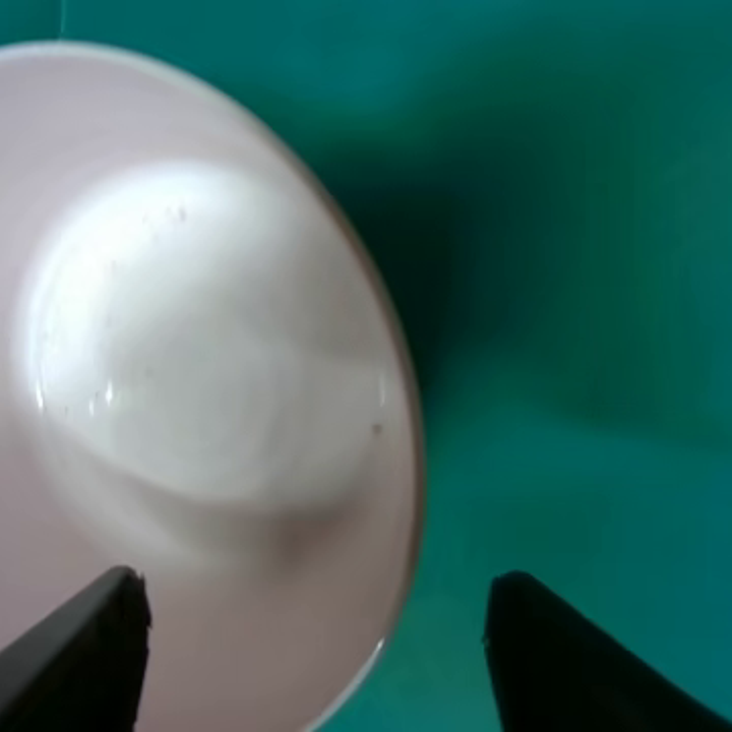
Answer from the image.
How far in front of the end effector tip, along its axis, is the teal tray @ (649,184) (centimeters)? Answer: 4.7cm
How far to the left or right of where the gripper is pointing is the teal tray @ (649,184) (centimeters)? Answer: Right: 5.9cm
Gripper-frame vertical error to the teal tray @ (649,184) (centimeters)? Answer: Up: 5.2cm
